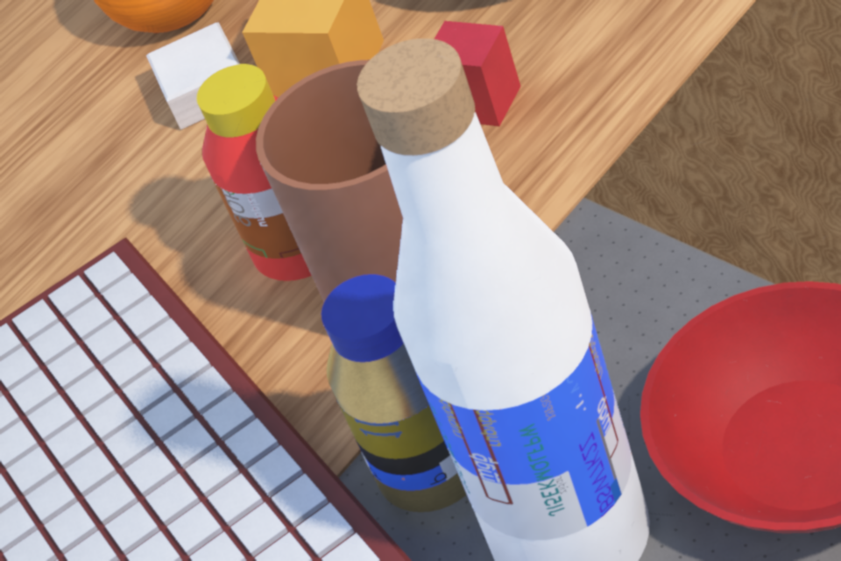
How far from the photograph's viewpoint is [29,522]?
2.312 feet

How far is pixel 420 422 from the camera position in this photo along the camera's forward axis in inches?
25.32

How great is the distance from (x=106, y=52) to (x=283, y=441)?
31.2cm

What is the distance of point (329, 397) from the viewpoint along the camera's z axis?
0.730m

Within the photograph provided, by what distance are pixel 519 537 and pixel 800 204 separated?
2.544 feet

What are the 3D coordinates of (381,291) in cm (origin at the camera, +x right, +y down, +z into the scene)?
(-1.4, 0.4, 62.9)

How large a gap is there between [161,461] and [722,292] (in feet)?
0.773

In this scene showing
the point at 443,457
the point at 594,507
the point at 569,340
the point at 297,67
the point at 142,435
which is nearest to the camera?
the point at 569,340

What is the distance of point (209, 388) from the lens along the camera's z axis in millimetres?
727

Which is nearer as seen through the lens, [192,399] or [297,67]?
[192,399]

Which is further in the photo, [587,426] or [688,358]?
[688,358]

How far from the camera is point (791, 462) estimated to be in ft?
2.129

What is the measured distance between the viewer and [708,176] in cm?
139.3

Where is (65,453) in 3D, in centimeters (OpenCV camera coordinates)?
(-14.5, 7.1, 72.4)

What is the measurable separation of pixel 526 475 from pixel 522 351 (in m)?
0.061

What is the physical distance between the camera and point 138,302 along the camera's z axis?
0.775 meters

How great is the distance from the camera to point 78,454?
28.46 inches
